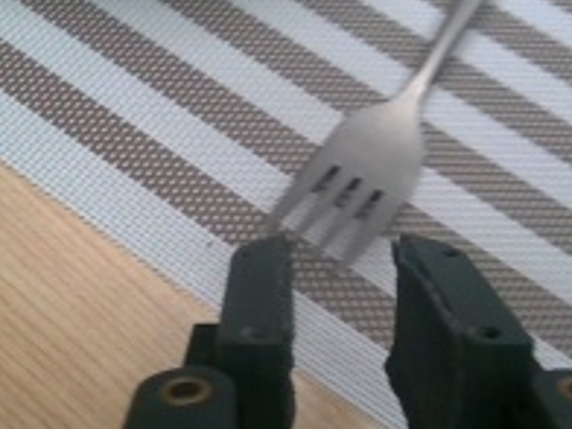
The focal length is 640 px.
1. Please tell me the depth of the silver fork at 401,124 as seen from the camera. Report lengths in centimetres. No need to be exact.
16 cm.
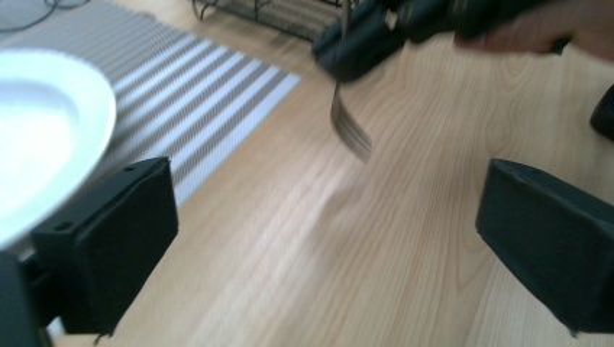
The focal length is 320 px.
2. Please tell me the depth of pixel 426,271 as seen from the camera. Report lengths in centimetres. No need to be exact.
21 cm.
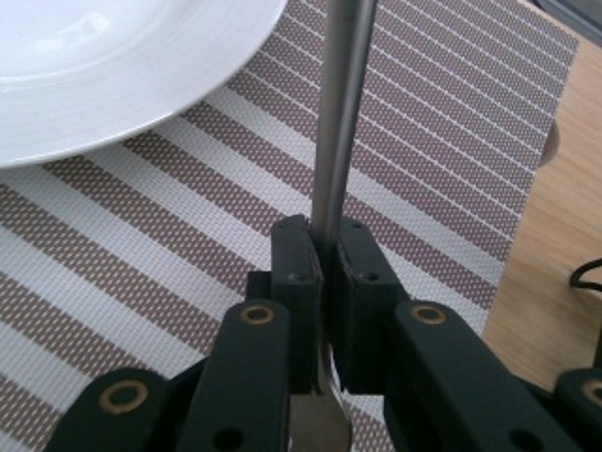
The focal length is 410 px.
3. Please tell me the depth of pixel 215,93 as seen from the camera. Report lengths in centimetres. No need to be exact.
16 cm.
